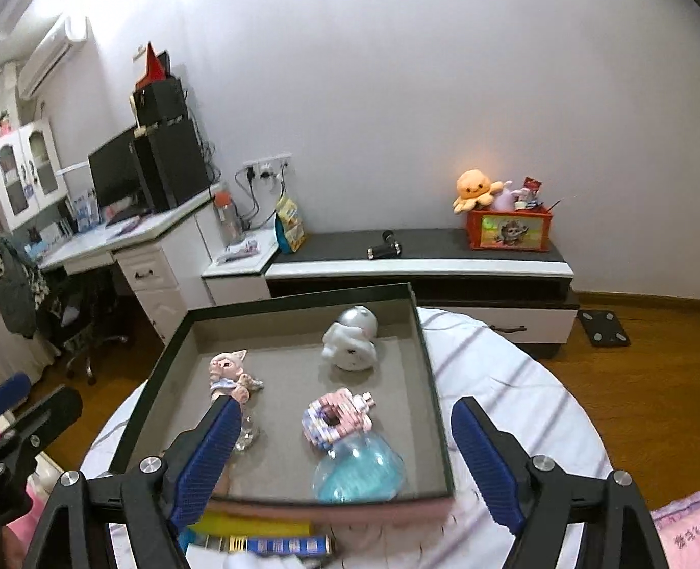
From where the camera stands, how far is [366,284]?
3.788 feet

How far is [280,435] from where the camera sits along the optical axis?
0.259 metres

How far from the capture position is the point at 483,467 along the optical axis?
0.249 ft

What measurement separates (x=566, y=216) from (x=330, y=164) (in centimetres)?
108.6

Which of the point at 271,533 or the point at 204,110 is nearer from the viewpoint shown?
the point at 271,533

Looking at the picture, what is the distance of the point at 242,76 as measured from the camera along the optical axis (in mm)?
1096

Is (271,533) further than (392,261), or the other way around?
(392,261)

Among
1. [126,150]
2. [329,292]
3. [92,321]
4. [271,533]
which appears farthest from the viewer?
[92,321]

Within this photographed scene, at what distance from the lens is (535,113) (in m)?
0.976

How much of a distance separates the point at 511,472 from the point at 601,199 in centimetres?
157.7

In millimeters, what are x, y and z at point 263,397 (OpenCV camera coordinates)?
(-89, 115, 300)

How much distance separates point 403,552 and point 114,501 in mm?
200

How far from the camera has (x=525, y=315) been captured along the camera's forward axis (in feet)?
3.422

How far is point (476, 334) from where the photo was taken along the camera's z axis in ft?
1.095

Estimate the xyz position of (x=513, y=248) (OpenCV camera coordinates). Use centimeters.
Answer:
(63.0, -15.1, 110.0)

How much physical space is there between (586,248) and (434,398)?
59.08 inches

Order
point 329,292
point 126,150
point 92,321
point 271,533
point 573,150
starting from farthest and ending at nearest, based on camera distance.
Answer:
point 92,321
point 126,150
point 573,150
point 329,292
point 271,533

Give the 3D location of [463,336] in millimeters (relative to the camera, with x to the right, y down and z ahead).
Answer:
(128, 56, 334)

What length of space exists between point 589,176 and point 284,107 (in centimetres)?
135.1

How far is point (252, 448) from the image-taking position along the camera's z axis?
0.817 feet

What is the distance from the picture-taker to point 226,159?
1329mm

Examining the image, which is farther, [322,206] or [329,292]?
[322,206]

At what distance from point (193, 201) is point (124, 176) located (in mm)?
567
